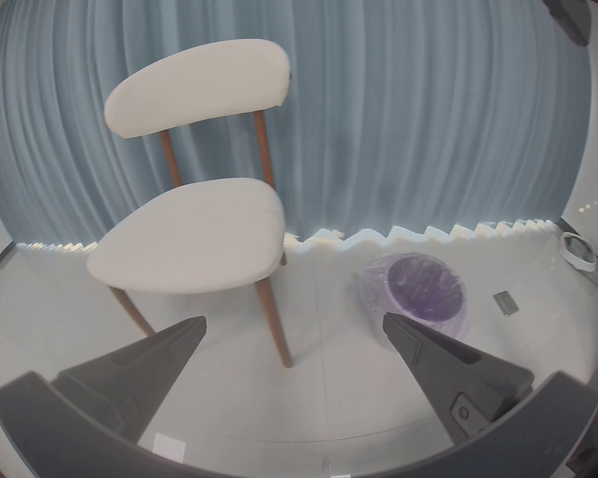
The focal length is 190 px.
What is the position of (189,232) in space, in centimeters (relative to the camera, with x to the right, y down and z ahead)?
(-19.5, -1.0, 31.1)

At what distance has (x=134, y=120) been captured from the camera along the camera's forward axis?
0.331 meters

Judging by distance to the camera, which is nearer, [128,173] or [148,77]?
[148,77]

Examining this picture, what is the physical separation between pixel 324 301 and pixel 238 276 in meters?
0.517

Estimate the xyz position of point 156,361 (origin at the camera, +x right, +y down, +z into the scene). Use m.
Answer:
(-0.054, 0.049, 0.056)

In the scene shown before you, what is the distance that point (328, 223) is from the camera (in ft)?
3.015

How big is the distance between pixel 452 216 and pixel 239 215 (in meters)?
1.030

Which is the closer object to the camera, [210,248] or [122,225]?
[210,248]

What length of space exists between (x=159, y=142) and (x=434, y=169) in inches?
44.43

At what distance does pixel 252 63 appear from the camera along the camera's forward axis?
11.90 inches

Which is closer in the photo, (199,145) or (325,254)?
(199,145)

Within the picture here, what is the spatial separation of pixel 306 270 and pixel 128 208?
0.957 meters

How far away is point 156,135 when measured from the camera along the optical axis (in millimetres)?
540

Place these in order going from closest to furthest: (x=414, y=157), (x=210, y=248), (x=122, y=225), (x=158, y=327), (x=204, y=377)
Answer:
(x=210, y=248), (x=122, y=225), (x=204, y=377), (x=158, y=327), (x=414, y=157)

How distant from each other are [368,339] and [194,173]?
2.844 ft

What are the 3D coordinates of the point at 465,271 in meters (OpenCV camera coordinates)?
(0.777, 0.166, 0.725)

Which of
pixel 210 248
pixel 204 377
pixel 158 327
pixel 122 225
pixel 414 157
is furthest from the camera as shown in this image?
pixel 414 157

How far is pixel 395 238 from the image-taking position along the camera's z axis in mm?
947

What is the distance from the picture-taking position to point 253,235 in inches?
11.53

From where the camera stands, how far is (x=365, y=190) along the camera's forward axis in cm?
79.5

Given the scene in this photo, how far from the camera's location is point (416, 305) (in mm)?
515

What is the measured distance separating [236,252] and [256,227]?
0.057m

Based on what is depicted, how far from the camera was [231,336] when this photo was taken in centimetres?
58.5
